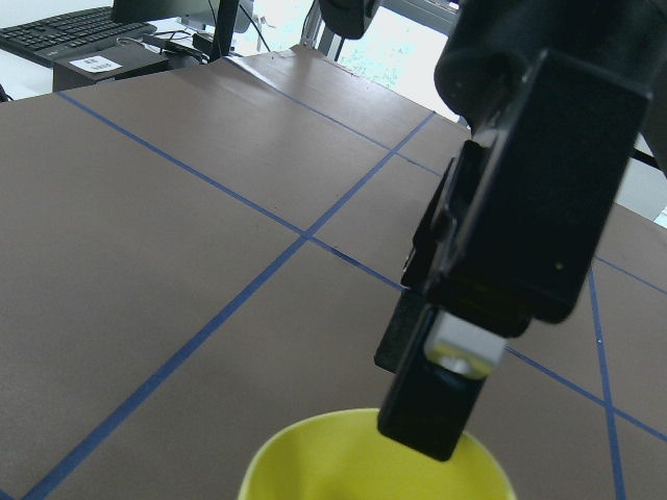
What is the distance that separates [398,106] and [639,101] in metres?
1.118

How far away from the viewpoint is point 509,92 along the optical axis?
0.455 ft

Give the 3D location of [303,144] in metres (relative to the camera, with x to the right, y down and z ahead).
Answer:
(-0.050, -0.179, 0.805)

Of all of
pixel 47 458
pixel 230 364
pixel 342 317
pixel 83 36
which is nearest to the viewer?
pixel 47 458

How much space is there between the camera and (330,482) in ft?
0.508

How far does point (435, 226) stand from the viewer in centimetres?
13.2

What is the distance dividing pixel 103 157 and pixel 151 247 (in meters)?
0.166

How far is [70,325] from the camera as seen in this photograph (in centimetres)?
38.3

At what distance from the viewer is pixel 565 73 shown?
0.313ft

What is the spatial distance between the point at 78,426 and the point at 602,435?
0.495 m

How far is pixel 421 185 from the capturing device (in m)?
0.843

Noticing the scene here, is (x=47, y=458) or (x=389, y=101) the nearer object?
(x=47, y=458)

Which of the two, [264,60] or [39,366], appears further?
[264,60]

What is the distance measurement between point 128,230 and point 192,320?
132mm

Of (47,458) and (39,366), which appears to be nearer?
(47,458)

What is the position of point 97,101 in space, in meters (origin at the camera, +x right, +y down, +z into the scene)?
(-0.328, -0.209, 0.671)

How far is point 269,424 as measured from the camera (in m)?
0.377

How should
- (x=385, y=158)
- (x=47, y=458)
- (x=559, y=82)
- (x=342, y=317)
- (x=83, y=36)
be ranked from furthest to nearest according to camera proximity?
(x=83, y=36)
(x=385, y=158)
(x=342, y=317)
(x=47, y=458)
(x=559, y=82)

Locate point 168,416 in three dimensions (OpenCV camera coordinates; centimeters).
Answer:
(-12.1, 12.0, 35.3)

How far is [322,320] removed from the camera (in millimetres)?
490

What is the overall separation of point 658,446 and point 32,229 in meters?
0.677

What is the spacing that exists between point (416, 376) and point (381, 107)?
1.055 meters

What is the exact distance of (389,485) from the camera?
0.160m
